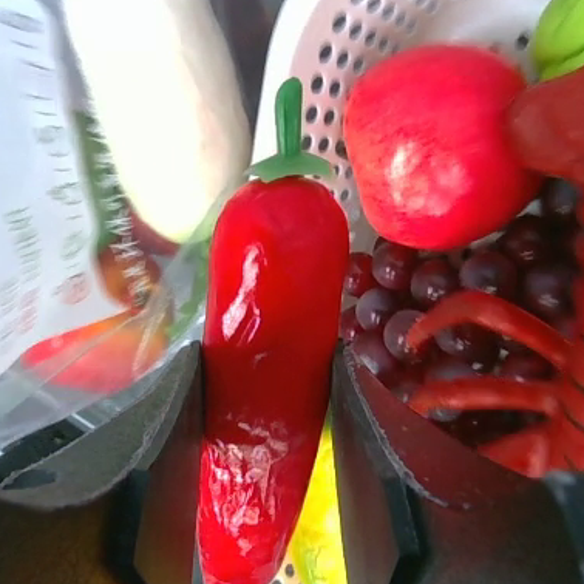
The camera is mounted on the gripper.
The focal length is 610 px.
Estimate the camera's range to the red fruit near (442, 181). A rough figure will do.
Answer: Approximately 21cm
What's the red fruit near (442, 181)'s width? A rough figure will do.
Answer: Approximately 5cm
